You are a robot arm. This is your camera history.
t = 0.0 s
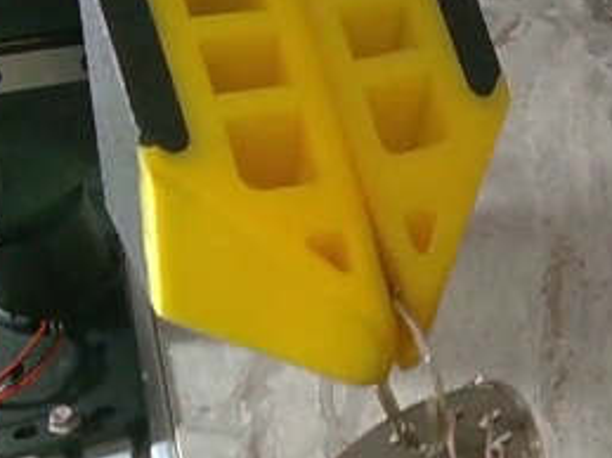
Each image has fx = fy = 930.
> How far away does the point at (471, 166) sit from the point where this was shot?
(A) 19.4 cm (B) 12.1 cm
B
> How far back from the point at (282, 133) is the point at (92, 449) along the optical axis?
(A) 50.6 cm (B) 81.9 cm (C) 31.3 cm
C
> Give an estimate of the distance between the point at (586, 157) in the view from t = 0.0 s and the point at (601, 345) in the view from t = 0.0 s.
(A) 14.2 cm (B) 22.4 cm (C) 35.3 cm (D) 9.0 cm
A
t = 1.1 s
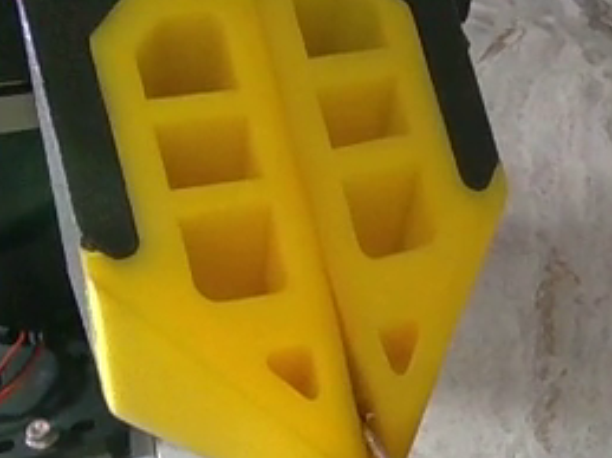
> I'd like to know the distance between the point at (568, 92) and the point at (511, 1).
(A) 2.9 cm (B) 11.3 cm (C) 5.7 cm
B
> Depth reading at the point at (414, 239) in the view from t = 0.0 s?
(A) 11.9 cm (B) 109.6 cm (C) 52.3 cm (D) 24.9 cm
A
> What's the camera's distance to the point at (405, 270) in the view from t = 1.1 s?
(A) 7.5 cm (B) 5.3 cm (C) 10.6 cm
C
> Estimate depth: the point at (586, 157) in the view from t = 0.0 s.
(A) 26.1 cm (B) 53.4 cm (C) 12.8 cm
B
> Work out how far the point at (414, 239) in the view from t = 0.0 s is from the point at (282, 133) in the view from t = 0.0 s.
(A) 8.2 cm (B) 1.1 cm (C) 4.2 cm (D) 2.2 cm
D
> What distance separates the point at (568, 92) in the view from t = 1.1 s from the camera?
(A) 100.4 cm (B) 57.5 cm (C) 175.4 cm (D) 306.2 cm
B
